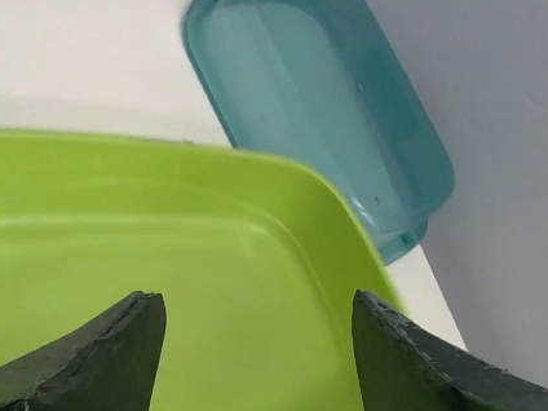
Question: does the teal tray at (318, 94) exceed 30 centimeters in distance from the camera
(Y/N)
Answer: Y

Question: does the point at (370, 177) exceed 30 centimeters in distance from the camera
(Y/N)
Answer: Y

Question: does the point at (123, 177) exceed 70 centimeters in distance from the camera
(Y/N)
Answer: N

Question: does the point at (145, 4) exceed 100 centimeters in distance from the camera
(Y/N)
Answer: N

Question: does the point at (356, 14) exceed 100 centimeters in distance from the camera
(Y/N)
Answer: N

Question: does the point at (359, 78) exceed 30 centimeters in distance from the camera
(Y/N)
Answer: Y

